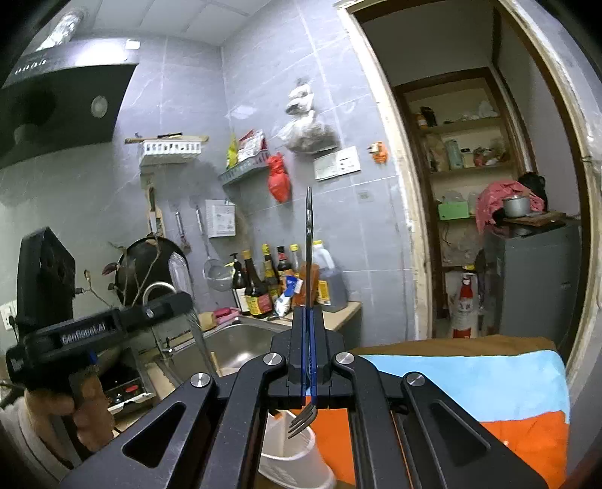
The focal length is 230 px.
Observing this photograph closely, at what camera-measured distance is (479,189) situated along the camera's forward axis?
4.717 ft

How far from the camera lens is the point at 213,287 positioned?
37.20 inches

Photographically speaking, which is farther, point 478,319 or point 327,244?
point 478,319

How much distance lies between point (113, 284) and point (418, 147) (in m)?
2.12

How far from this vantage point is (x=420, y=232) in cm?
66.1

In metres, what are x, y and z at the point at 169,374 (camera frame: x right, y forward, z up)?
(-0.388, 0.523, -0.353)

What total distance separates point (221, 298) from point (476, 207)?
1.83m

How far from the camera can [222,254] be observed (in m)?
0.99

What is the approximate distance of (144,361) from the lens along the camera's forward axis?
23.66 inches

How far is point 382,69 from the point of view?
602mm

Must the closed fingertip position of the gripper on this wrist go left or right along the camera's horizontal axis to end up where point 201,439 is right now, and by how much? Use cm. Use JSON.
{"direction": "left", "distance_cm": 3.1}

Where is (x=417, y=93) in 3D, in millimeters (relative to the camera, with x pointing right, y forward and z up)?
(998, 1464, 1394)

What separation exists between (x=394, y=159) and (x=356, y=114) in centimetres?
20.5

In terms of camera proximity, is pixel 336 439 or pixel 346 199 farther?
pixel 346 199

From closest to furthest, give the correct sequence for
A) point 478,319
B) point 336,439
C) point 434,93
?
1. point 336,439
2. point 478,319
3. point 434,93

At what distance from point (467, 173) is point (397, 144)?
1.39 m

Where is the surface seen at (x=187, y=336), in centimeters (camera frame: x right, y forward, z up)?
(-45.7, 80.1, -32.9)

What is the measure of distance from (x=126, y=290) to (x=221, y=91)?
1.12m

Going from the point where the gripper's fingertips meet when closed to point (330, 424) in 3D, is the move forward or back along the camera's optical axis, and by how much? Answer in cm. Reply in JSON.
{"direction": "forward", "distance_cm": 18.2}

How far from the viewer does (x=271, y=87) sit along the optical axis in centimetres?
83.6

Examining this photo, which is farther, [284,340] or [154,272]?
[154,272]

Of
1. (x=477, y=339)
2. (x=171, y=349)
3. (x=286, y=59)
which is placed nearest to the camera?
(x=477, y=339)

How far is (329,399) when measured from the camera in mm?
66

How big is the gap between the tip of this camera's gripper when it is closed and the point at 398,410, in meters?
0.08

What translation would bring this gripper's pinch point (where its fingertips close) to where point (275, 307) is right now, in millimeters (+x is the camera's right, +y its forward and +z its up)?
(-108, 760, -174)

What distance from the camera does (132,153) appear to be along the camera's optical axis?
26.58 inches

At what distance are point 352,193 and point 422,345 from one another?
52.5cm
